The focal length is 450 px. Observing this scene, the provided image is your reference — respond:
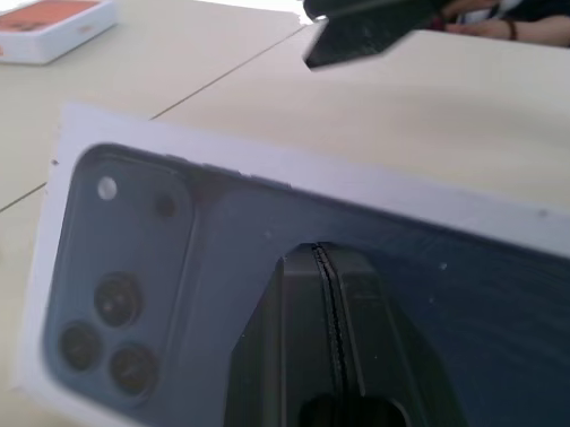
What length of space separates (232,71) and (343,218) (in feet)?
1.22

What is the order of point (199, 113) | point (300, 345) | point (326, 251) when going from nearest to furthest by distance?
point (300, 345), point (326, 251), point (199, 113)

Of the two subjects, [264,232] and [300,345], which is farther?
[264,232]

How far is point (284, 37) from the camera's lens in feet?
1.77

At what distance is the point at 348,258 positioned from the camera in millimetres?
83

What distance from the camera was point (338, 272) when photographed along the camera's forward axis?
2.99 inches

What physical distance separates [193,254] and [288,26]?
0.53 metres

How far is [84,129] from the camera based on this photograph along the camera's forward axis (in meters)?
0.12

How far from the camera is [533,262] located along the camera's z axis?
0.312 feet

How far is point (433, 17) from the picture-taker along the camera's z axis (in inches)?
5.60

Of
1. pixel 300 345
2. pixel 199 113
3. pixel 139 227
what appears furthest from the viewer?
pixel 199 113

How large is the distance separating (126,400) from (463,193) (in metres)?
0.10

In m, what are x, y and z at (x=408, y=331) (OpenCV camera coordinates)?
(0.019, 0.018, 0.068)

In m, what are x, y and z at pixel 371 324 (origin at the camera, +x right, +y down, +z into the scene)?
(0.013, 0.016, 0.066)

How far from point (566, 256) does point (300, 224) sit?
0.06m

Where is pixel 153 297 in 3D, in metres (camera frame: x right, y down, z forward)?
(-0.035, 0.023, 0.119)

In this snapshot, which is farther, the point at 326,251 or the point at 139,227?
the point at 139,227

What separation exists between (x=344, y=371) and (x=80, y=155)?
9.7 cm

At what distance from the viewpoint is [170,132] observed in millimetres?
116

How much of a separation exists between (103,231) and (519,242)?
10.5 cm

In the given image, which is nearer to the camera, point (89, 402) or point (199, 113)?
point (89, 402)

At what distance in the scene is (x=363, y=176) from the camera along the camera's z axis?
0.11 metres

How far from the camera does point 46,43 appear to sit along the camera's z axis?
0.45m
